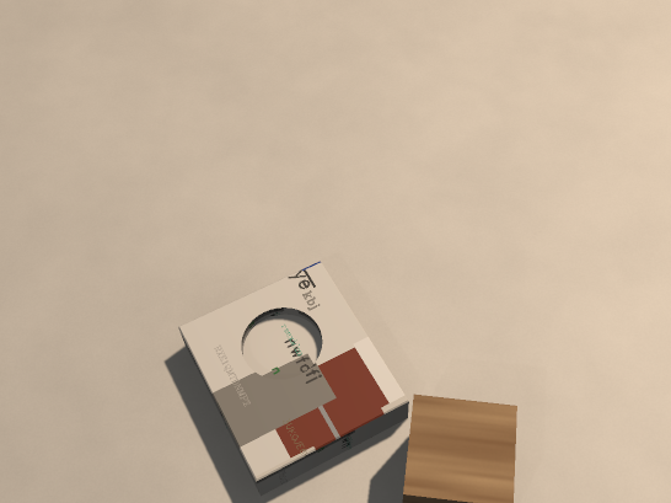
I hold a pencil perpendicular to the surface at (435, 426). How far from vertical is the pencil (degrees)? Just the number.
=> 0
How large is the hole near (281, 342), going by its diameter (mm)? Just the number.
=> 31
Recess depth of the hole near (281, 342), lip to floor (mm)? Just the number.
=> 5
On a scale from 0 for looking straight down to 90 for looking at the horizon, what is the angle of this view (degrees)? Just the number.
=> 34
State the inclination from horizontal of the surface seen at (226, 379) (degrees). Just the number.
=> 0
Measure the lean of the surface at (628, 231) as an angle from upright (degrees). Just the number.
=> 90
